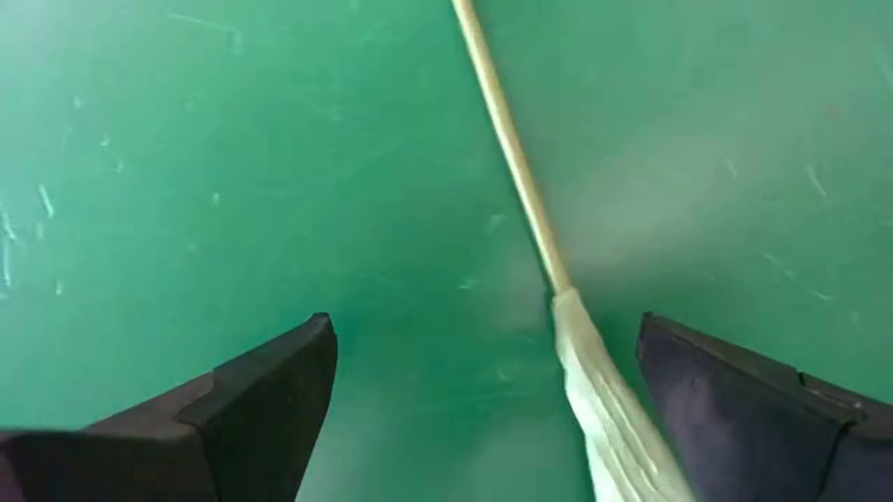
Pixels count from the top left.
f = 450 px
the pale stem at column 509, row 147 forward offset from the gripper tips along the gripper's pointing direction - 2.1 cm
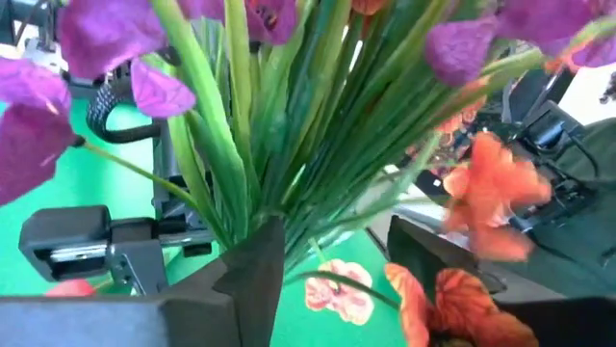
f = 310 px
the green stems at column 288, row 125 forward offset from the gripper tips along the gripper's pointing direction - 0.6 cm
